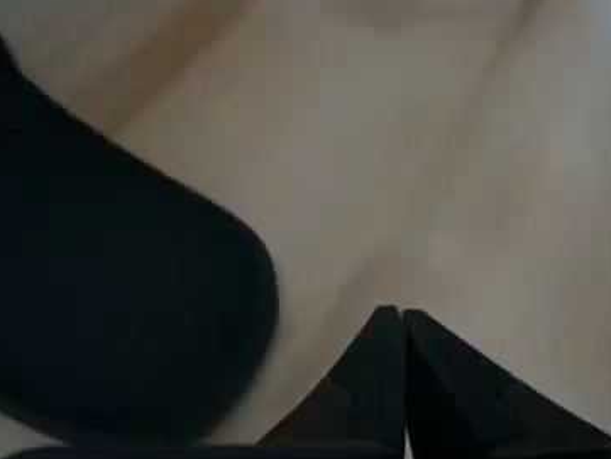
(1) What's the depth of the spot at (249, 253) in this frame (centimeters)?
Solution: From the viewpoint of this photo, the spot at (249, 253) is 19.9 centimetres away.
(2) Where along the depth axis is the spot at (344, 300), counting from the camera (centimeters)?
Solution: Seen from the camera, the spot at (344, 300) lies at a depth of 19.7 centimetres.
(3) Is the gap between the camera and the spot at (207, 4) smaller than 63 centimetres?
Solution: yes
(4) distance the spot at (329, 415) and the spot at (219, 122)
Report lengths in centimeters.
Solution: The distance of the spot at (329, 415) from the spot at (219, 122) is about 18.8 centimetres.
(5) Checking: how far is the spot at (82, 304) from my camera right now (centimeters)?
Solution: Relative to the camera, the spot at (82, 304) sits at a depth of 18.5 centimetres.
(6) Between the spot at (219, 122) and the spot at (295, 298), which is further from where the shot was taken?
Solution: Between the spot at (295, 298) and the spot at (219, 122), the greater distance from the camera belongs to the spot at (219, 122).
